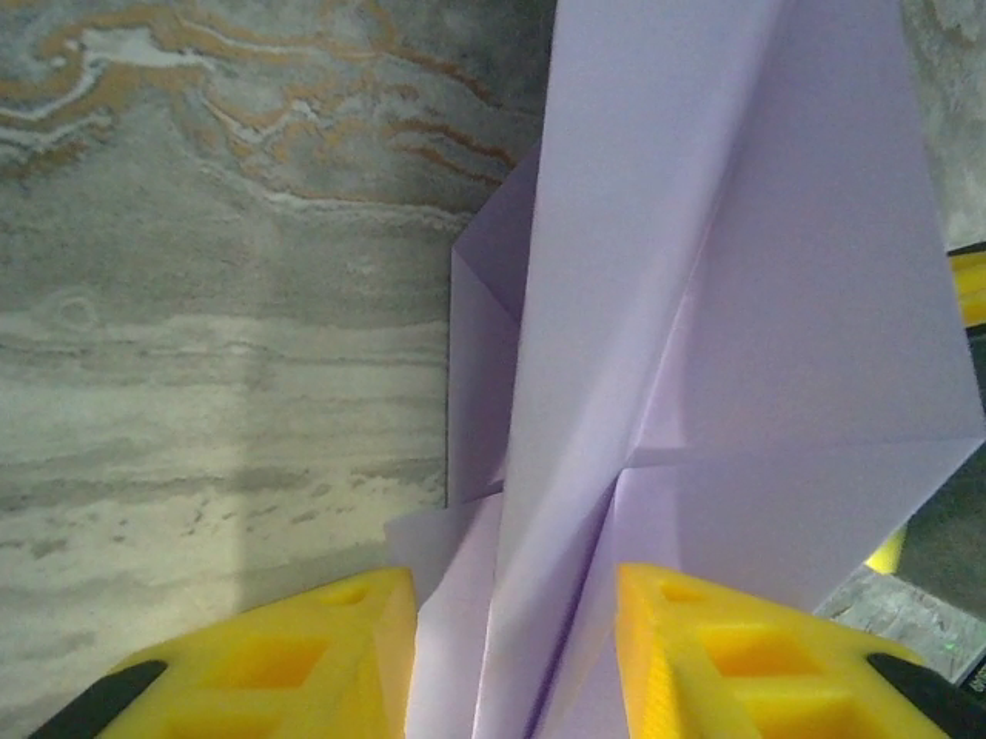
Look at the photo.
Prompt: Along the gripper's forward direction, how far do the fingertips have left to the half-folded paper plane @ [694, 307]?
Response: 2.4 cm

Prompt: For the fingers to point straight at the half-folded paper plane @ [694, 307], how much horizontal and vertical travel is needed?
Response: right 3.0 cm and up 3.9 cm

